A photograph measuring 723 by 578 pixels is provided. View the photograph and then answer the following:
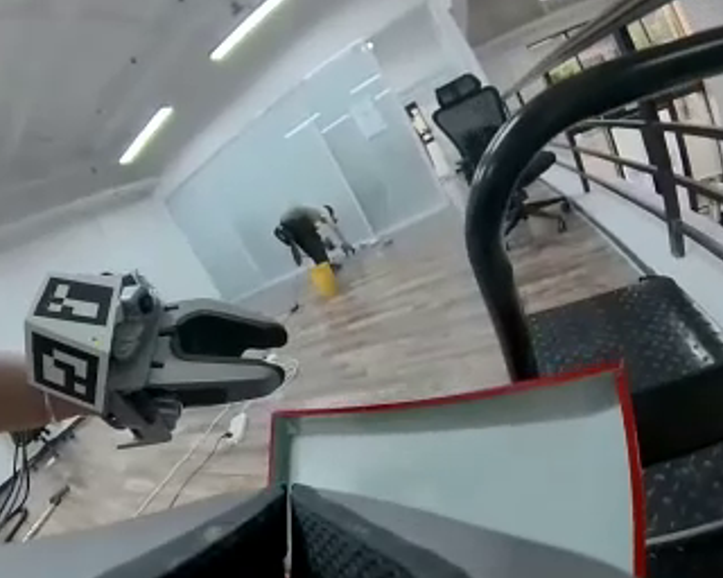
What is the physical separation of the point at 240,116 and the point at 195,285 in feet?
9.827

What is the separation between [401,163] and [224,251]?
3.141m

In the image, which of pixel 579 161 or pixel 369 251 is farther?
pixel 369 251

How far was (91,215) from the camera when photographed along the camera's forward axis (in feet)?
14.263

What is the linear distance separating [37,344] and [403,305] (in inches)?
86.30

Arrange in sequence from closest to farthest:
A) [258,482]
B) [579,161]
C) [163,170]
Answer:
[258,482], [579,161], [163,170]

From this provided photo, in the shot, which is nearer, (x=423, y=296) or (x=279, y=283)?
(x=423, y=296)

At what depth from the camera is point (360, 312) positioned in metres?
2.546

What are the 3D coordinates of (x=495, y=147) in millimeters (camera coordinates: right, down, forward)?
(88, -91, 215)

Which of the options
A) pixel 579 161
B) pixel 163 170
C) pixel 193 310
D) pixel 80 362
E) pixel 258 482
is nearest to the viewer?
pixel 80 362

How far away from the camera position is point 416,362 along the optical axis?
5.291ft

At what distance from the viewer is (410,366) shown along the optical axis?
5.263 feet

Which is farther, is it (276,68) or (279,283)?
(279,283)

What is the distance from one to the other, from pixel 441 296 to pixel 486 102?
4.987 ft

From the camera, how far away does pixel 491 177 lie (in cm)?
22.2

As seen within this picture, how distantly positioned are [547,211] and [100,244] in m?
5.718

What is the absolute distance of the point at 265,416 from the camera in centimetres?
173.1

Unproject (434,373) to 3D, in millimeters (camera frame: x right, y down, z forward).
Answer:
(322, 360, 1459)

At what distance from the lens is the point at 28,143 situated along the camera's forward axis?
3.071 metres

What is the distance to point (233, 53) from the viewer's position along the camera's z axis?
13.703ft

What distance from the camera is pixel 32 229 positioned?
11.444 ft

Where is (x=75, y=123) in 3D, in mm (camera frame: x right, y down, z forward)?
(-3851, -2469, 3538)

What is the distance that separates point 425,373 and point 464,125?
1938mm
